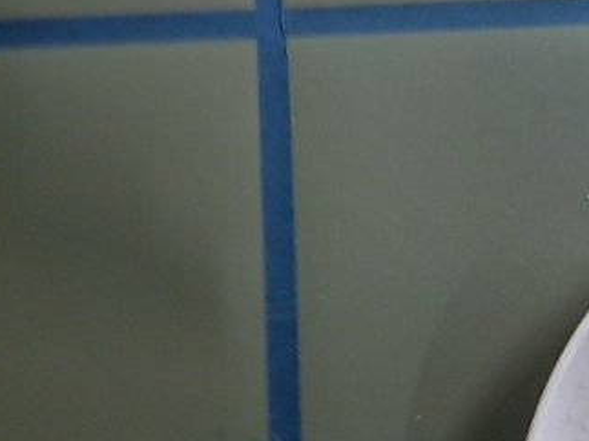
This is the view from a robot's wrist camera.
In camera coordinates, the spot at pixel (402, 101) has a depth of 0.26 m.
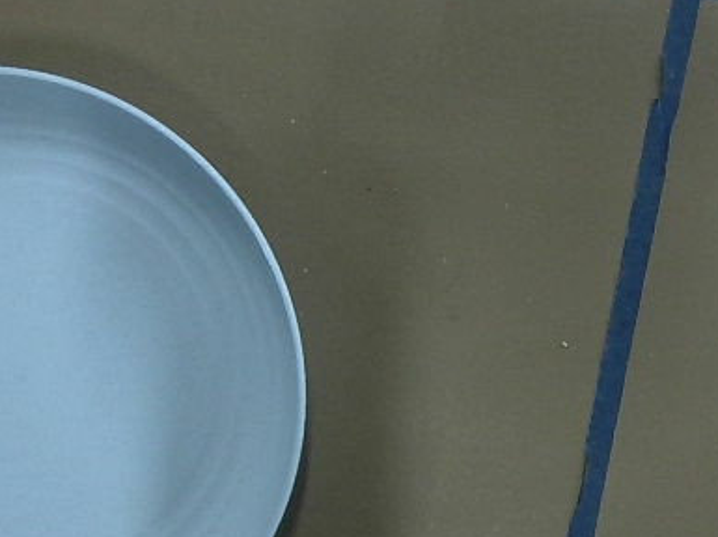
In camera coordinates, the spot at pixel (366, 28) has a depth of 0.32 m.
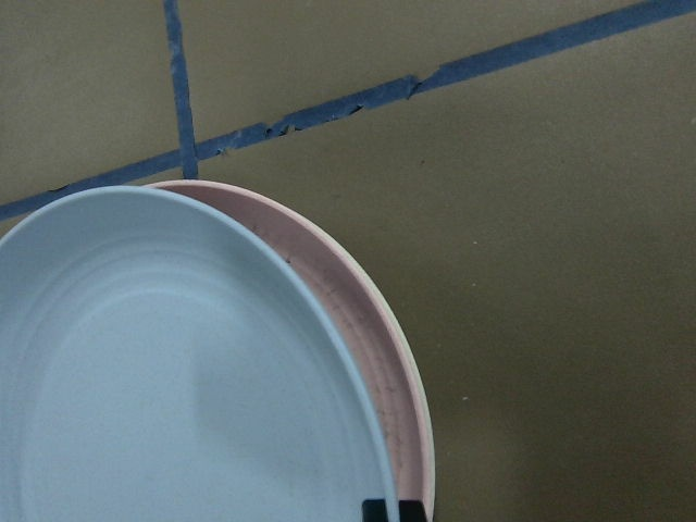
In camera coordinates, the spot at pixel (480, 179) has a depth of 0.21 m.
